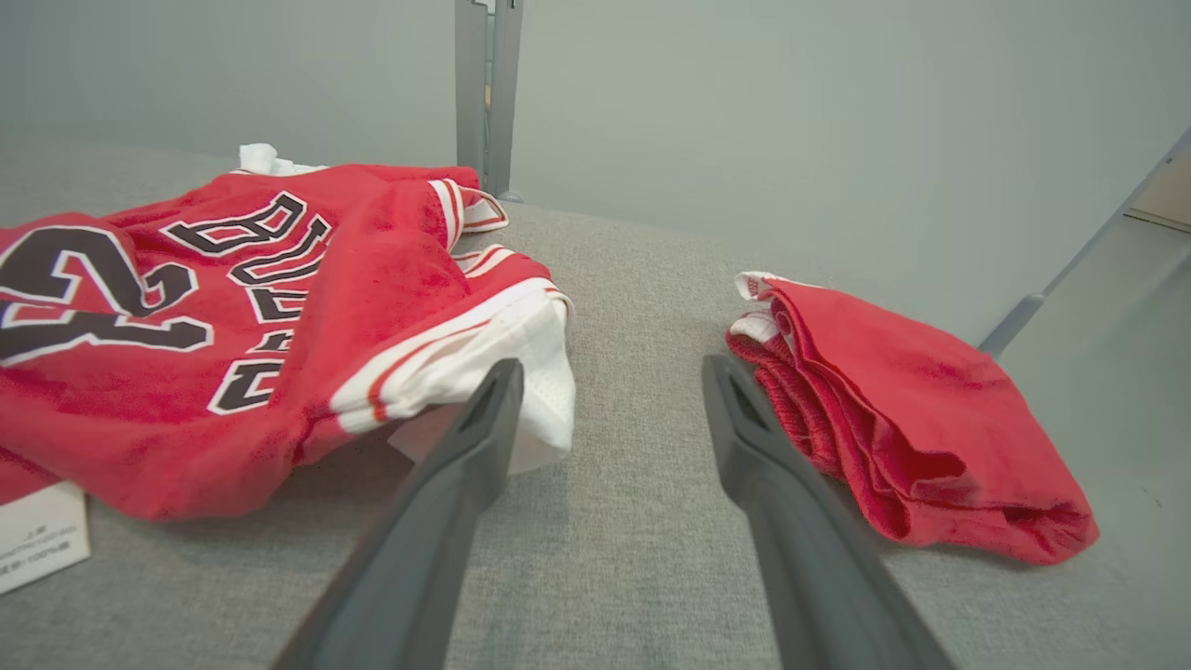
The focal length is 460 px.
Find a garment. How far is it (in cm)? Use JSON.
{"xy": [903, 412], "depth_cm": 18.8}
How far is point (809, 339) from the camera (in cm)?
21.6
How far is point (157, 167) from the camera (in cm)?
32.2
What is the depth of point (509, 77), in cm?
58.3
